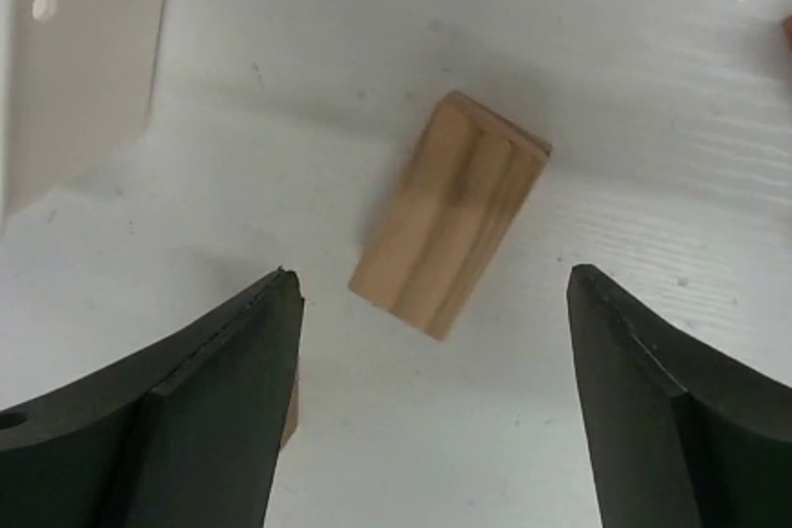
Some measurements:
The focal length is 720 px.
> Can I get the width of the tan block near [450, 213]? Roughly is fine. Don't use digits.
three centimetres
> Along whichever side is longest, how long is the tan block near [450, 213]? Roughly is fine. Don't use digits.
six centimetres
